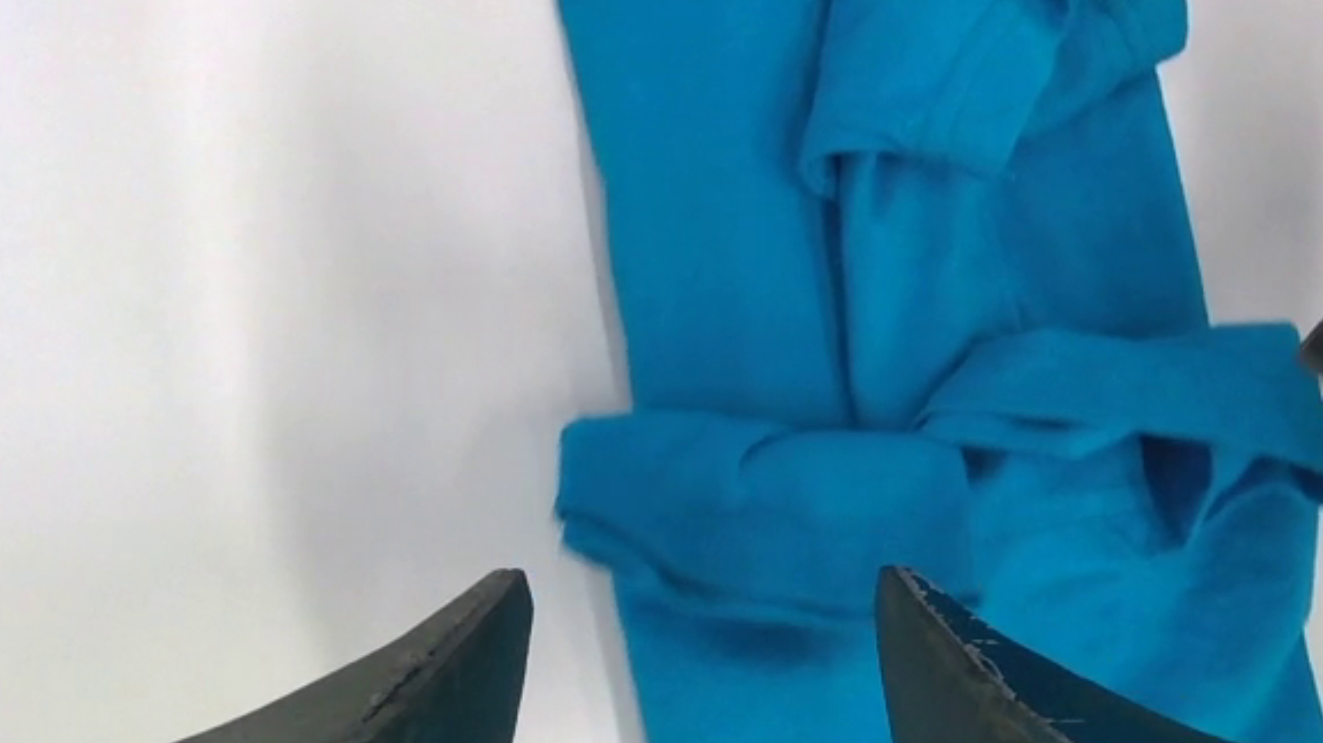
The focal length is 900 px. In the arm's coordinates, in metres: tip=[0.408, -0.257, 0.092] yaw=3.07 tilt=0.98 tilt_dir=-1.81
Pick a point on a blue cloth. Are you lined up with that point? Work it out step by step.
Blue cloth: at (923, 346)
Spot straight below the gripper: (656, 584)
Gap right in the image ≈ 0.073 m
Gap up in the image ≈ 0.058 m
Image right, in the arm's axes = (cos(yaw), sin(yaw)) = (cos(3.07), sin(3.07)) = (-0.997, 0.072)
Image up, in the arm's axes = (-sin(yaw), cos(yaw)) = (-0.072, -0.997)
Move = gap right × image right + gap up × image up = 0.073 × (-0.997, 0.072) + 0.058 × (-0.072, -0.997) = (-0.077, -0.053) m
Goal = tip + move = (0.408, -0.257) + (-0.077, -0.053) = (0.331, -0.310) m
Length of the move = √((-0.077)² + (-0.053)²) = 0.093 m
Lined up (within 0.02 m)? 0.093 ≥ 0.02, so no
